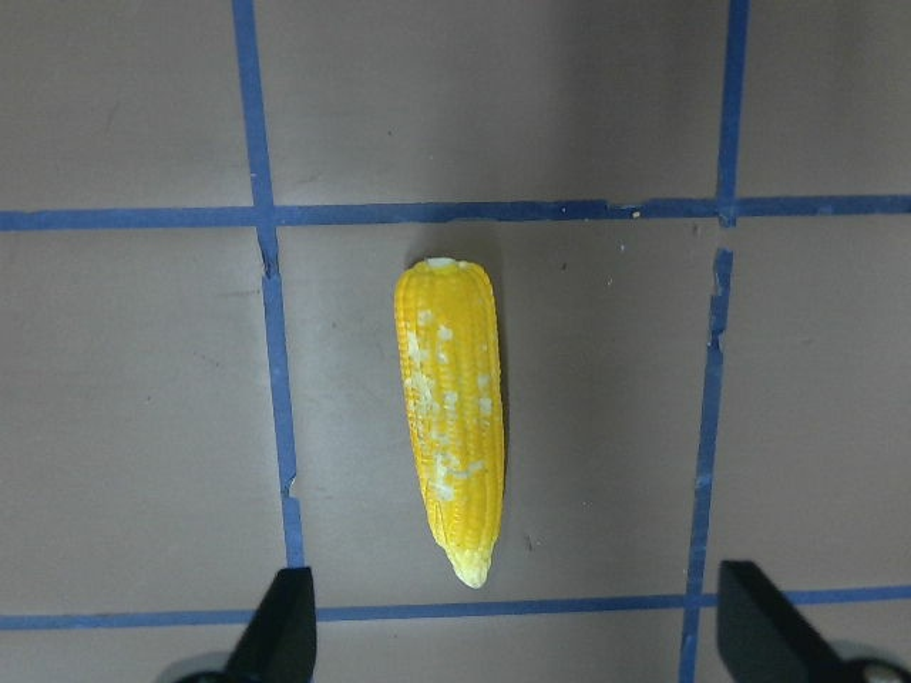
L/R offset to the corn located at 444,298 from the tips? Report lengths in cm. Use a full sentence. Measured sideways from the fingers, the position of the corn located at 444,298 is 2.0cm to the left.
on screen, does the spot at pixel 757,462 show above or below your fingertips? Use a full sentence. In the 2D image, the spot at pixel 757,462 is above the fingertips.
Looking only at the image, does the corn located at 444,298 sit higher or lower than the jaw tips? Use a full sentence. In the image, the corn located at 444,298 appears higher than the jaw tips.
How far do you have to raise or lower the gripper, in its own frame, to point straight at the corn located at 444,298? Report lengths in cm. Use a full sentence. For the arm to point straight at the corn located at 444,298, its up/down shift in the end effector's frame is 6.2cm up.
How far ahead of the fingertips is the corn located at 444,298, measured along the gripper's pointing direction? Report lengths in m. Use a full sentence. Projected onto the approach axis, the distance from the fingertips to the corn located at 444,298 comes to 0.155m.
